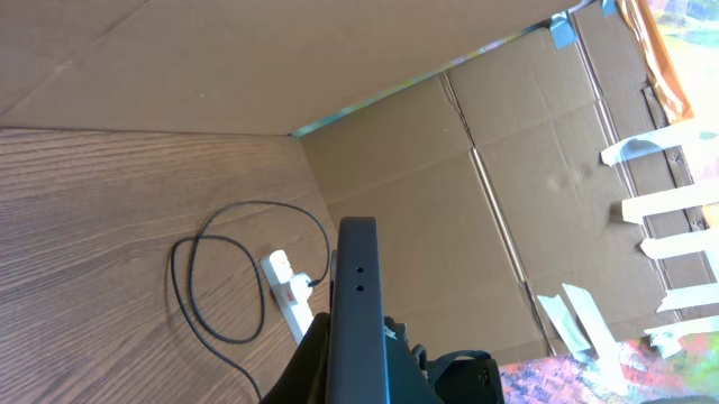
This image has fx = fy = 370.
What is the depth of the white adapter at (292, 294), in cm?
71.8
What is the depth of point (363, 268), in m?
0.093
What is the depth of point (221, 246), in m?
0.613
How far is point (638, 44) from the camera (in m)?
0.831
